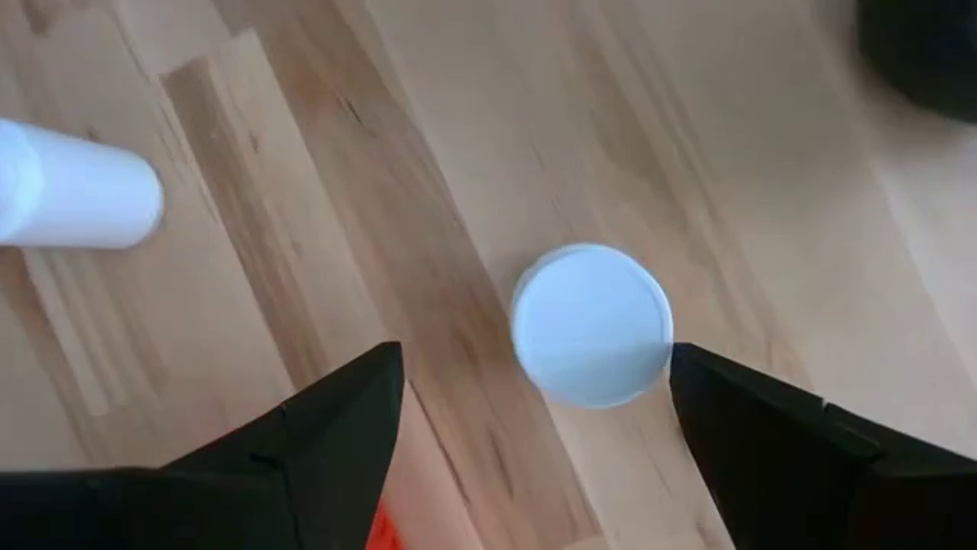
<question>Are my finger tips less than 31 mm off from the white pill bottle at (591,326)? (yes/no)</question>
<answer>Yes.</answer>
